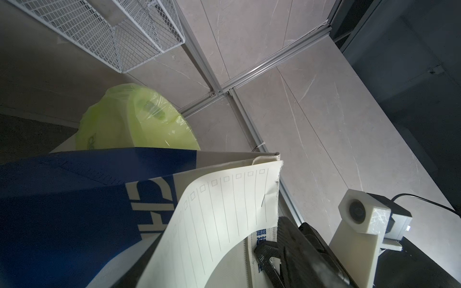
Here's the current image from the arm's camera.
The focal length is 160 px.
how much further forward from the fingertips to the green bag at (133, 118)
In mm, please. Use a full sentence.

The remaining forward travel before the fingers are even with the green bag at (133, 118) is 149mm.

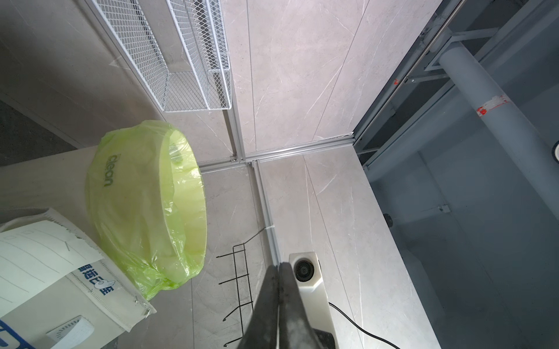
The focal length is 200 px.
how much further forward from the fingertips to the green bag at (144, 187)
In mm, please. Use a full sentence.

The remaining forward travel before the fingers are even with the green bag at (144, 187) is 165mm.

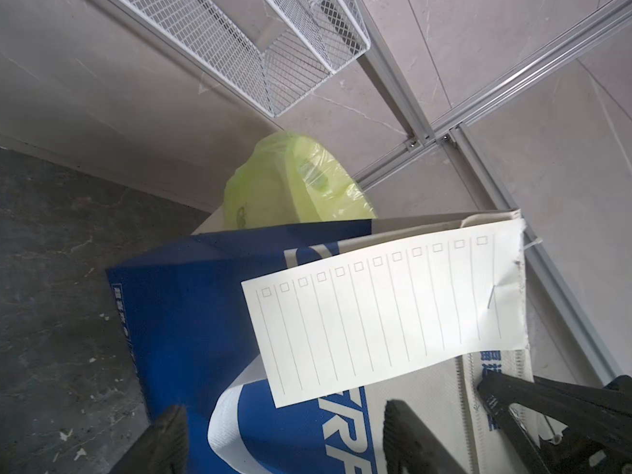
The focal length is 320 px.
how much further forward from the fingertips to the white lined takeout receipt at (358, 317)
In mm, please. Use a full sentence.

The remaining forward travel before the fingers are even with the white lined takeout receipt at (358, 317) is 68mm.

